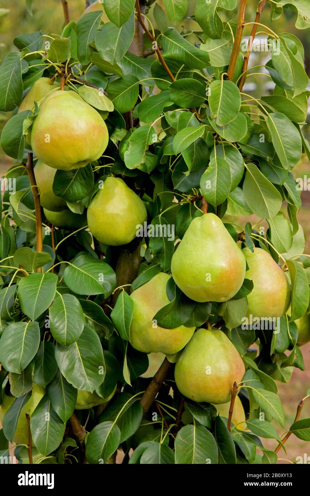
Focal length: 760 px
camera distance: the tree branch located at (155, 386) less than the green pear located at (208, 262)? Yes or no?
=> No.
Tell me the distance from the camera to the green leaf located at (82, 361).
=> 0.861 m.
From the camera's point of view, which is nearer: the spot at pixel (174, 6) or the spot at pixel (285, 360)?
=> The spot at pixel (174, 6).
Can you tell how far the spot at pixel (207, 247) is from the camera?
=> 0.830 m.
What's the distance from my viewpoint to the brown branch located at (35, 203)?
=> 0.943 m.
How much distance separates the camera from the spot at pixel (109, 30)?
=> 0.843 m.
